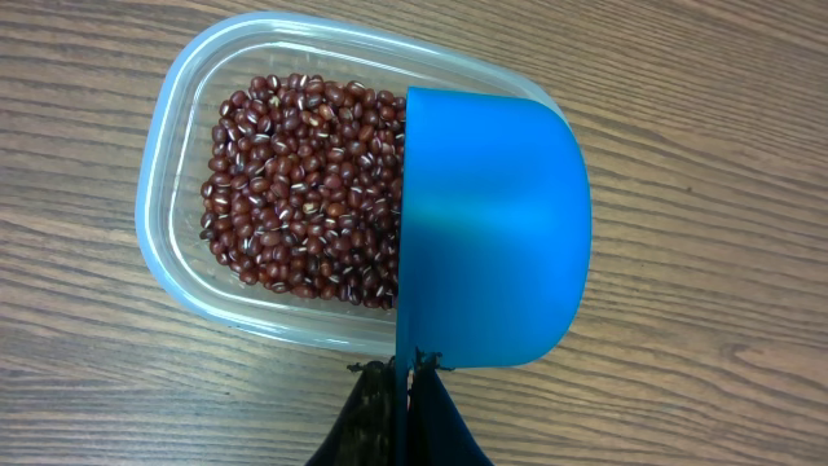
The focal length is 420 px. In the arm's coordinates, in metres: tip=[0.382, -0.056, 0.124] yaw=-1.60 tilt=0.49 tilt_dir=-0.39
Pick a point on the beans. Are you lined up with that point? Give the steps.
Beans: pixel (304, 181)
Where the gripper would land: (378, 326)
Offset right in the image ≈ -0.029 m
Offset up in the image ≈ 0.056 m
Image right, in the arm's axes = (cos(yaw), sin(yaw)) = (cos(-1.60), sin(-1.60)) = (-0.029, -1.000)
Image up, in the arm's axes = (-sin(yaw), cos(yaw)) = (1.000, -0.029)
Move = offset right × image right + offset up × image up = -0.029 × (-0.029, -1.000) + 0.056 × (1.000, -0.029) = (0.057, 0.027) m
Goal = tip + move = (0.382, -0.056) + (0.057, 0.027) = (0.439, -0.029) m
Distance to move = √(0.057² + 0.027²) = 0.063 m
Lined up (within 0.02 m)? 0.063 ≥ 0.02, so no
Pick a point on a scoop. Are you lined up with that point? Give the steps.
Scoop: pixel (492, 221)
Where the gripper would land: (378, 326)
Offset right in the image ≈ 0.024 m
Offset up in the image ≈ 0.038 m
Image right, in the arm's axes = (cos(yaw), sin(yaw)) = (cos(-1.60), sin(-1.60)) = (-0.029, -1.000)
Image up, in the arm's axes = (-sin(yaw), cos(yaw)) = (1.000, -0.029)
Move = offset right × image right + offset up × image up = 0.024 × (-0.029, -1.000) + 0.038 × (1.000, -0.029) = (0.037, -0.025) m
Goal = tip + move = (0.382, -0.056) + (0.037, -0.025) = (0.419, -0.081) m
Distance to move = √(0.037² + (-0.025)²) = 0.045 m
Lined up (within 0.02 m)? 0.045 ≥ 0.02, so no
